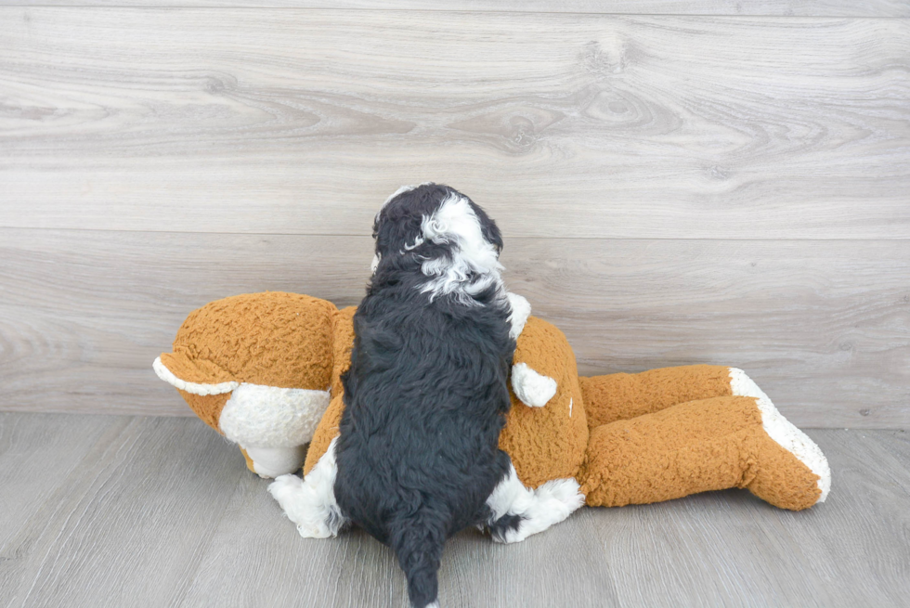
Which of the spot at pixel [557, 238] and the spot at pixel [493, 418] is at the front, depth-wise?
The spot at pixel [493, 418].
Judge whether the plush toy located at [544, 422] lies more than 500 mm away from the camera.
Yes.
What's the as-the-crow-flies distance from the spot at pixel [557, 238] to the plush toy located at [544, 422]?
Approximately 211 mm.
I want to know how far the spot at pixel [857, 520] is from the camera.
Approximately 807 mm.
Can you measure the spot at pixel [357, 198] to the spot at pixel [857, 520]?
Approximately 551 mm.
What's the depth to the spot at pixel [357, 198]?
Approximately 901 mm.
